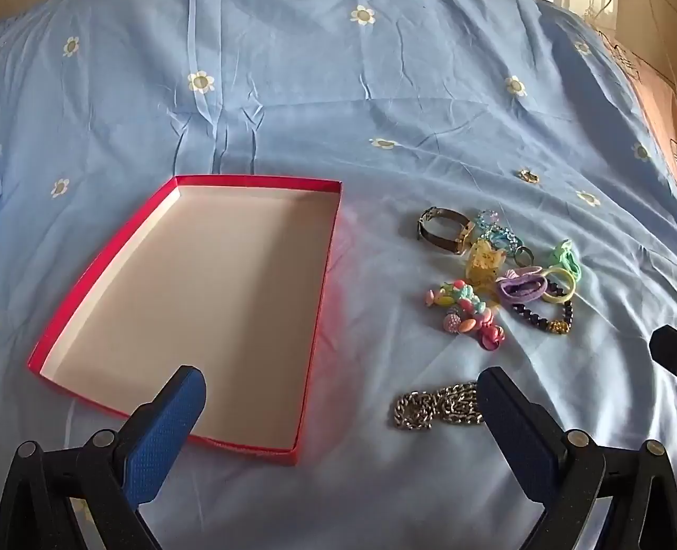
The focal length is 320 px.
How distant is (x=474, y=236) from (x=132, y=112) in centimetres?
56.7

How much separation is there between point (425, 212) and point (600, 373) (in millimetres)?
231

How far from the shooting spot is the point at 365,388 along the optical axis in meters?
0.193

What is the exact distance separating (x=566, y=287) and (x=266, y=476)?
291 mm

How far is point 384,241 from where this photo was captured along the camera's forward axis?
1.008 ft

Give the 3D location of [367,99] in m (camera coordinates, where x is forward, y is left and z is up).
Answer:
(0.502, -0.050, 0.304)

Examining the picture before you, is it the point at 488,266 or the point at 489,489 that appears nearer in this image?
the point at 489,489

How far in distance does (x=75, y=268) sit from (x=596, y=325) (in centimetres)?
52.9

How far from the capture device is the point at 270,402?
0.187 m

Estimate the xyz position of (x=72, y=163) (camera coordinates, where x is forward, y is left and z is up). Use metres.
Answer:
(0.429, 0.498, 0.208)

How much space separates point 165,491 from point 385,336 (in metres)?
0.178

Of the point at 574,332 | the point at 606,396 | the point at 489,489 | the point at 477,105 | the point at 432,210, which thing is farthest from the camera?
the point at 477,105

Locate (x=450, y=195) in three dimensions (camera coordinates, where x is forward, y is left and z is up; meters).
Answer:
(0.352, -0.129, 0.092)

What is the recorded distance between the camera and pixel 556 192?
38.4 cm

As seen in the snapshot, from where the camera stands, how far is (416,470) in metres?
0.150

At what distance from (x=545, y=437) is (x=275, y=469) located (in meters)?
0.144

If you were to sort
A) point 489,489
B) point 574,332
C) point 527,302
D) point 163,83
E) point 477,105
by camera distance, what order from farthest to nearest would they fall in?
point 477,105, point 163,83, point 527,302, point 574,332, point 489,489

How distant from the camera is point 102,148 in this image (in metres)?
0.434

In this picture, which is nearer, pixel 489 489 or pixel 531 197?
pixel 489 489

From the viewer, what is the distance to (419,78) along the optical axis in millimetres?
499

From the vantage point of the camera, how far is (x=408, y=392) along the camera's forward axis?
7.46 inches

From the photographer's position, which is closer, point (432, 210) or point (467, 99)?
point (432, 210)

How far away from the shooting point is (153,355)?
0.205 meters
